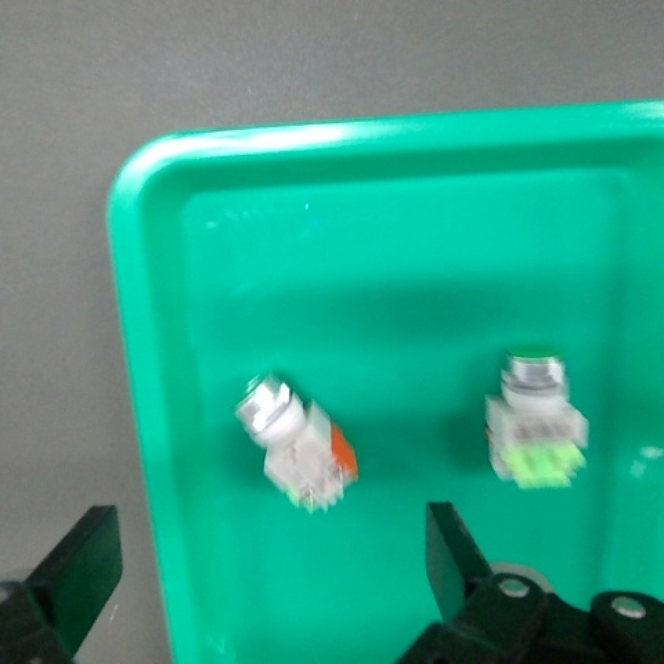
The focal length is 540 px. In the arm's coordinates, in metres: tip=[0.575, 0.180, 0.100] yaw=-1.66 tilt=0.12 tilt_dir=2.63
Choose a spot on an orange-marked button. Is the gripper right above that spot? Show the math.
Orange-marked button: pixel (302, 446)
Spot straight below the gripper: (294, 436)
Gap right in the picture ≈ 0.003 m
Gap up in the picture ≈ -0.005 m
Picture right, in the arm's axes = (cos(yaw), sin(yaw)) = (cos(-1.66), sin(-1.66)) = (-0.089, -0.996)
Picture up, in the arm's axes = (-sin(yaw), cos(yaw)) = (0.996, -0.089)
Move = gap right × picture right + gap up × picture up = 0.003 × (-0.089, -0.996) + (-0.005) × (0.996, -0.089) = (-0.005, -0.003) m
New position = tip + move = (0.575, 0.180) + (-0.005, -0.003) = (0.570, 0.177) m
Distance to move = √((-0.005)² + (-0.003)²) = 0.006 m
Lined up (within 0.02 m)? 0.006 < 0.02, so yes
